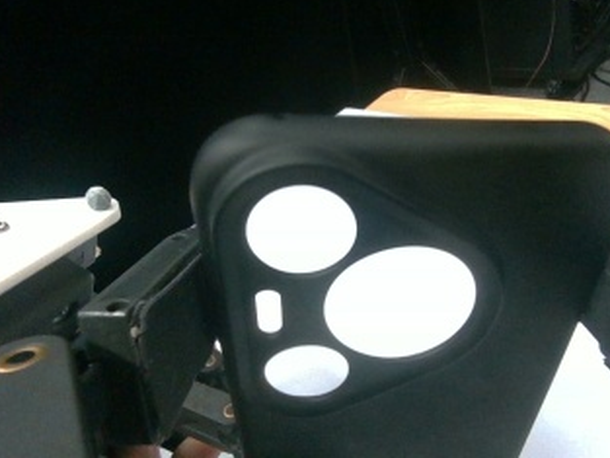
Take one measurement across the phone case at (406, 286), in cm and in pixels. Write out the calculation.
Real span ≈ 7.4 cm
Edges: (211, 286), (591, 286)
Apparent span = 591 - 211 = 380 px
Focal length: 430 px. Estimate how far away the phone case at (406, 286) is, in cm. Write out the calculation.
Distance = focal length · real span / apparent span = 430 · 7.4 / 380 = 8.4 cm
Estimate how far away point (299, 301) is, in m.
0.078
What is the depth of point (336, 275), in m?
0.076
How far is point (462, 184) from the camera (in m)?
0.072
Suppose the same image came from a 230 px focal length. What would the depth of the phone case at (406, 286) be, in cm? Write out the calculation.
Distance = focal length · real span / apparent span = 230 · 7.4 / 380 = 4.5 cm
